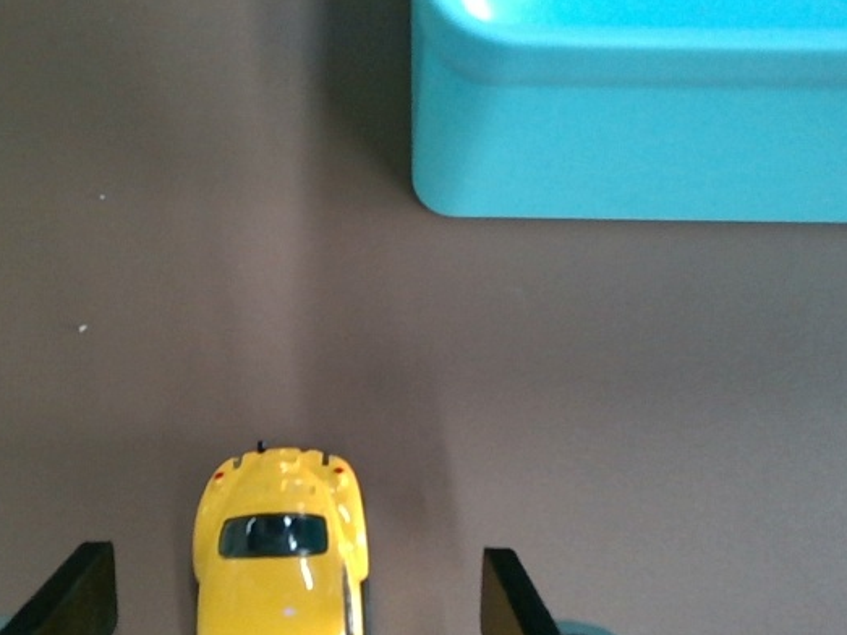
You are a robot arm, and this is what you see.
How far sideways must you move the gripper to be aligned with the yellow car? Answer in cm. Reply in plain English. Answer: Measured left/right from the fingertips, the yellow car sits 0.4 cm left.
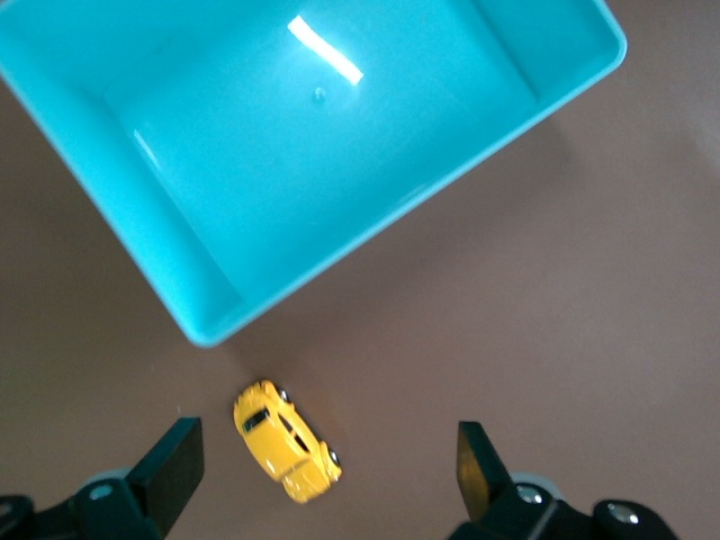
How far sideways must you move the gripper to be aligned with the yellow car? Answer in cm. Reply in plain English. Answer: Measured left/right from the fingertips, the yellow car sits 3.9 cm left.
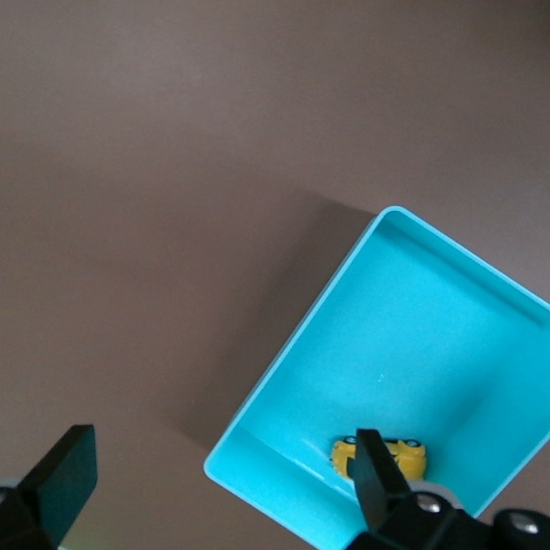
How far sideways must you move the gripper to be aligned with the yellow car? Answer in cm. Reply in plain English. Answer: Measured left/right from the fingertips, the yellow car sits 18.1 cm right.
